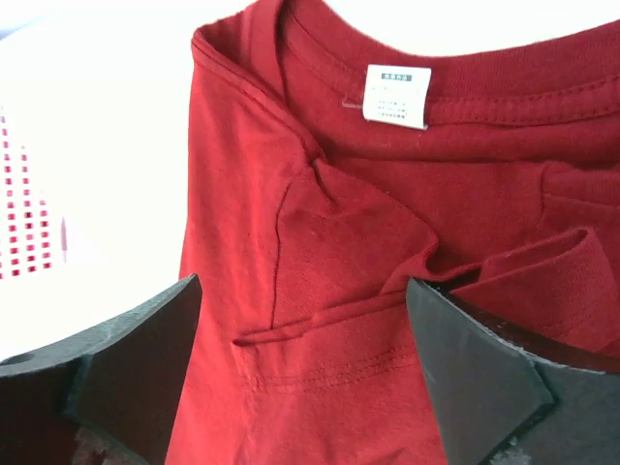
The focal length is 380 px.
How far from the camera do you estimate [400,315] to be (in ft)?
0.478

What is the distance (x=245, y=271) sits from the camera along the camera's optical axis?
0.185 metres

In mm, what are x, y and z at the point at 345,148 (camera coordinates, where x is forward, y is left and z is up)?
(162, -16, 36)

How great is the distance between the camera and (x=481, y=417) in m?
0.087

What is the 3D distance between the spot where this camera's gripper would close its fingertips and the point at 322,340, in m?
0.026

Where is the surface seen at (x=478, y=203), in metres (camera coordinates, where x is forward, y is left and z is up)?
(0.134, -0.060, 0.010)

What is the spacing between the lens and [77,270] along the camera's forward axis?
38.0 centimetres

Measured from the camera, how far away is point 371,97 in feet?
0.503

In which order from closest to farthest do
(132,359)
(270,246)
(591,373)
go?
(591,373), (132,359), (270,246)

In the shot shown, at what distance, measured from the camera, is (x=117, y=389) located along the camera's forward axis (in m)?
0.084

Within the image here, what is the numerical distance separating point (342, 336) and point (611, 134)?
0.371 ft

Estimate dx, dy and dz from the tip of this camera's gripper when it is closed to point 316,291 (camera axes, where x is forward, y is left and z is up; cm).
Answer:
(1.3, -0.5, -0.4)

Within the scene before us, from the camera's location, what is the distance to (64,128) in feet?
1.179

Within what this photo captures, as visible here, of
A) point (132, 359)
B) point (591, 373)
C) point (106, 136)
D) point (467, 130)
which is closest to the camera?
point (591, 373)

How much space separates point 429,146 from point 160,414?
12.7 cm

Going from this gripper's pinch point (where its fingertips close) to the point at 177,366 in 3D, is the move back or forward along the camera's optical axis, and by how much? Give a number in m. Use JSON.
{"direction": "back", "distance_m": 0.026}

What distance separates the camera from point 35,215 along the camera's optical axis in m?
0.356

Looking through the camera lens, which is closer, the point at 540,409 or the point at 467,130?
the point at 540,409

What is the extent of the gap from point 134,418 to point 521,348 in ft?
0.298

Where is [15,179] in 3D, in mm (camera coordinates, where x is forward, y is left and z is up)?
(343, 268, 49)

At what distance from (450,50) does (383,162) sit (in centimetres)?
4.7

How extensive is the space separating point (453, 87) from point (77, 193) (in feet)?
1.144

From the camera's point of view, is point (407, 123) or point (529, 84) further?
point (407, 123)

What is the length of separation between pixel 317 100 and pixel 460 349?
12.0cm

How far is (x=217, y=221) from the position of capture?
19.3 cm

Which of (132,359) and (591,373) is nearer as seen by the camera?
(591,373)

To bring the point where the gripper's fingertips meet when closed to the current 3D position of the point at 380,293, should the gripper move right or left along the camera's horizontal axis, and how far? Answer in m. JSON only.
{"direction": "right", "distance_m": 0.030}
